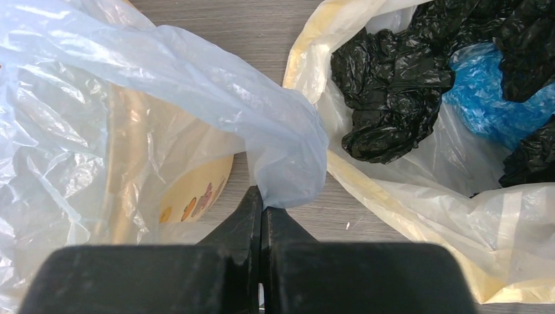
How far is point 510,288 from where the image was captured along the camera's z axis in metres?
0.192

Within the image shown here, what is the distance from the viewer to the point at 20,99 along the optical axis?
0.139 metres

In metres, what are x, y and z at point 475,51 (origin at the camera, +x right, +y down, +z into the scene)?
(0.174, -0.093, 0.265)

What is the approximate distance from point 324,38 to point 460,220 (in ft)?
0.667

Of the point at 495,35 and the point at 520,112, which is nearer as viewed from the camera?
the point at 495,35

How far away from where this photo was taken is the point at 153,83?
11.2 centimetres

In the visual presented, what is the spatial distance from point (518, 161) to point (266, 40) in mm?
281

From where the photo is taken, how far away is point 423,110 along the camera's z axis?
27.4 cm

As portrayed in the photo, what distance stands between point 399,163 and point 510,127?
0.105m

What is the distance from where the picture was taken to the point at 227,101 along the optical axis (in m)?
0.113

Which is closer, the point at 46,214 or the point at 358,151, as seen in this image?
the point at 46,214

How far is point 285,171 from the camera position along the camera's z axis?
0.123 m

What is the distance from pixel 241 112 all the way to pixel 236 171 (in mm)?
243

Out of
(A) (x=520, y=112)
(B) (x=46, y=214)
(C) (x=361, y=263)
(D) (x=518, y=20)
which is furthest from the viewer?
(A) (x=520, y=112)

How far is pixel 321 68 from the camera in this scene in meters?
0.321

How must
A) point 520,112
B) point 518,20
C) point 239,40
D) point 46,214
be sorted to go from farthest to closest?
point 239,40 > point 520,112 > point 518,20 > point 46,214

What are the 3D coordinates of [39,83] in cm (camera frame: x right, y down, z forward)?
(-11.6, -3.6, 14.0)

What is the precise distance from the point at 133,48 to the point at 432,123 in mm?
274

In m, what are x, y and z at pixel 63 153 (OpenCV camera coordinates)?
(-0.107, -0.002, 0.144)

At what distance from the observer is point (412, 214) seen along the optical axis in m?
0.251

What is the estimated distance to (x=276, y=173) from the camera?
123 millimetres

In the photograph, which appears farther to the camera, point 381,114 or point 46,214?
point 381,114

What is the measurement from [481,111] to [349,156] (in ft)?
0.448
